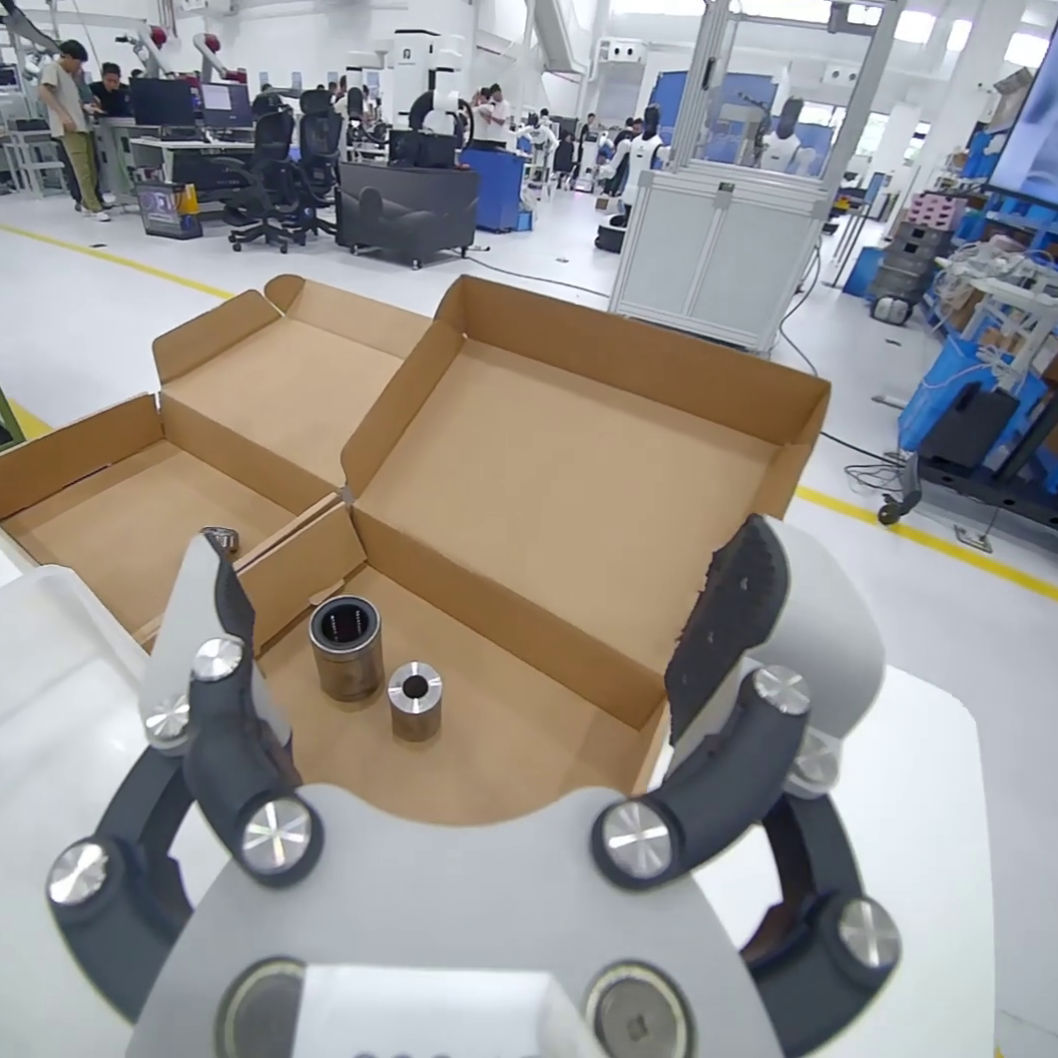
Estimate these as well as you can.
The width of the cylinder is 2 in.
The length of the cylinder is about 3 in.
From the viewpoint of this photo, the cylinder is 13 in away.
